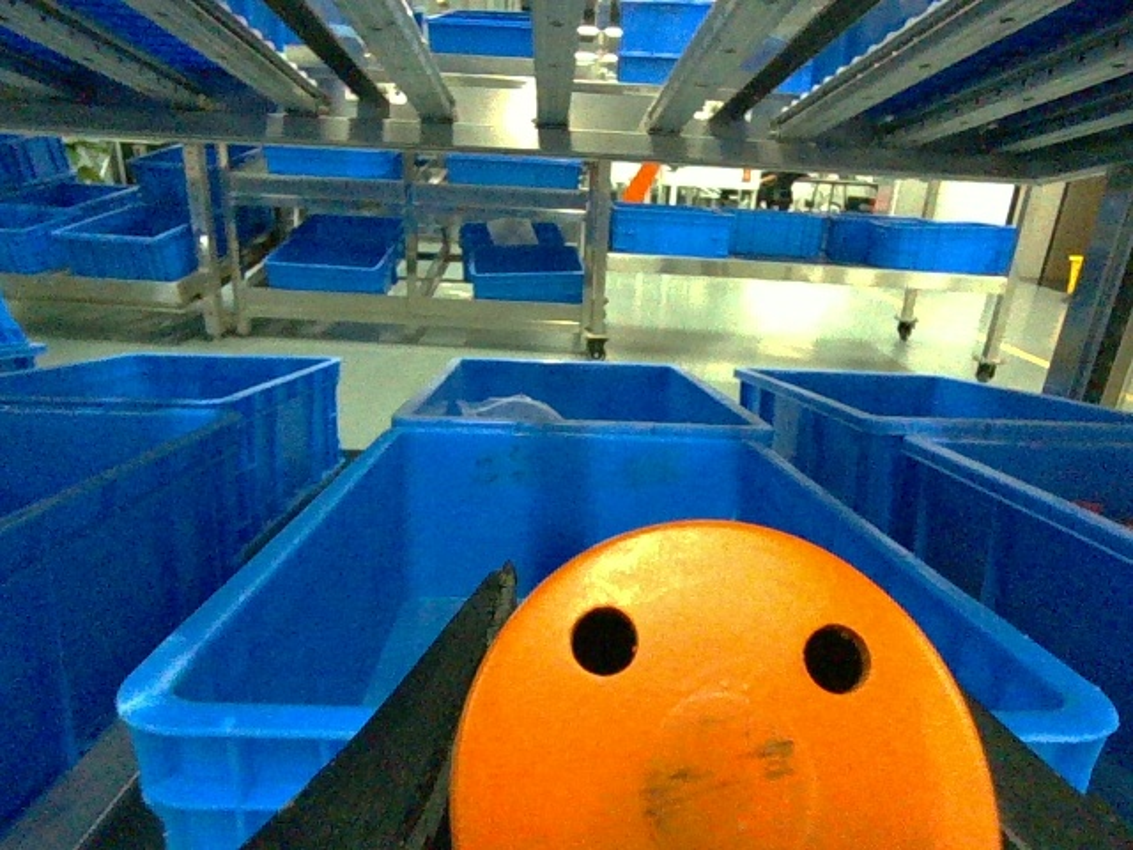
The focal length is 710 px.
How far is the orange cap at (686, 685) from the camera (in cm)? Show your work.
Physical span ~ 4.3 cm
Opposite edges: (471, 685), (956, 685)
Apparent span = 956 - 471 = 485 px
Distance = focal length * physical span / apparent span = 710 * 4.3 / 485 = 6.3 cm
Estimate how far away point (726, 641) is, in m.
0.062
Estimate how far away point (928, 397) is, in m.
1.136
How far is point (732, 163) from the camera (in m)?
0.936
